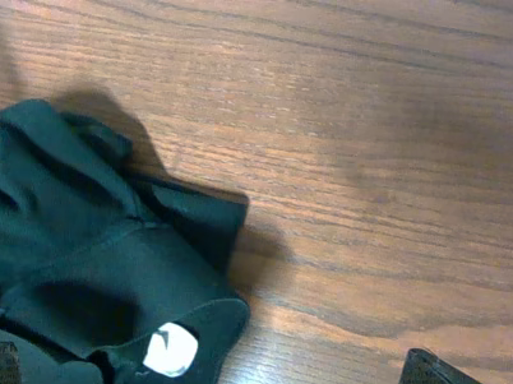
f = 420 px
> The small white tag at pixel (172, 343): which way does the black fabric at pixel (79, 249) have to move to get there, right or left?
Right
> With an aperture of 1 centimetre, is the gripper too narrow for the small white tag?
Yes
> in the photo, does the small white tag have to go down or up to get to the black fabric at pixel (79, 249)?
Up
